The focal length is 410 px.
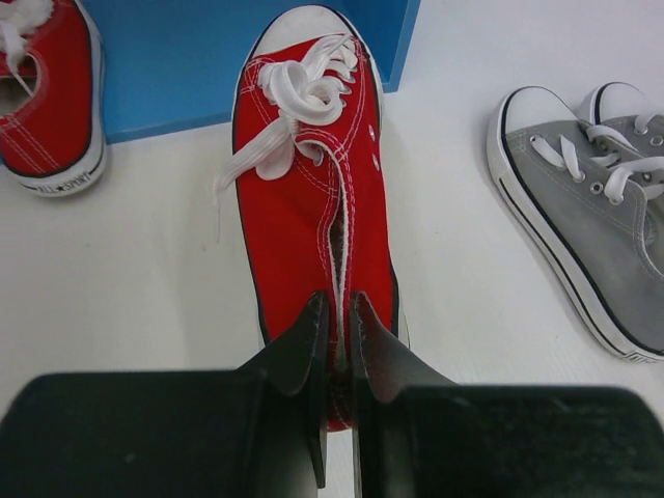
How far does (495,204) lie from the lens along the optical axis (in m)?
0.355

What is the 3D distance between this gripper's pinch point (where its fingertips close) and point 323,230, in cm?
2.7

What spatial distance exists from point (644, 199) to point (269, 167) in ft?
0.859

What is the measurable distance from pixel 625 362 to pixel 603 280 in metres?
0.065

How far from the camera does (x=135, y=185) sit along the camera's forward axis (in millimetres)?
334

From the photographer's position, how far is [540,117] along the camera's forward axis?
353 mm

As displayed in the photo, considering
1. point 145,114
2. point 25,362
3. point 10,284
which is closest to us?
point 25,362

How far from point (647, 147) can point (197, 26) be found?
0.440 metres

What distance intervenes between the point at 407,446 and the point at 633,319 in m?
0.316

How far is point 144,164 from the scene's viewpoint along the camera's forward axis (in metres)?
0.344

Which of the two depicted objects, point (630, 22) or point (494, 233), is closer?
point (494, 233)

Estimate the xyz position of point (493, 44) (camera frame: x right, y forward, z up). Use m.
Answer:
(0.182, 0.469, 0.240)

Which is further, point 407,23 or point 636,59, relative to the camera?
point 636,59

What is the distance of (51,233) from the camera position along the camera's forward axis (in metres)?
0.306

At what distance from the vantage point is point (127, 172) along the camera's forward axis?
339 mm

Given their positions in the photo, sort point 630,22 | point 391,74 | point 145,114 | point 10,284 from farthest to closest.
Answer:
point 630,22
point 391,74
point 145,114
point 10,284

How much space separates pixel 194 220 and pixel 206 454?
0.313 m

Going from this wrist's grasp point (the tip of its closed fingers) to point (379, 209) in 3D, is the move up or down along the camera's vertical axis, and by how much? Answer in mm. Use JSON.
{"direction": "up", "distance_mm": 36}

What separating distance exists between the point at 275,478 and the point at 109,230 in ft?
1.050

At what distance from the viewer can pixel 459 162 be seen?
37.5 cm

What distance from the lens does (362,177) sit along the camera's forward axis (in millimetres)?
160

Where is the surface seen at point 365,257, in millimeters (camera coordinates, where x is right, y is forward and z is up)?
(11, 151, -3)

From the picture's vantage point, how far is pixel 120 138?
13.73 inches

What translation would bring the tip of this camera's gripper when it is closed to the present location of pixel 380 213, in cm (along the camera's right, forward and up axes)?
(1.7, 1.8, 3.4)

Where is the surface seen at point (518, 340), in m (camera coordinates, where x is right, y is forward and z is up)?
(0.133, 0.296, -0.067)

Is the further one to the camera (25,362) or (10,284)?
(10,284)

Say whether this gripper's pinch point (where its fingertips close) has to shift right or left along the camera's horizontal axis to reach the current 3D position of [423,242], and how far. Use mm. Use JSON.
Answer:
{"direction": "right", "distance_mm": 70}
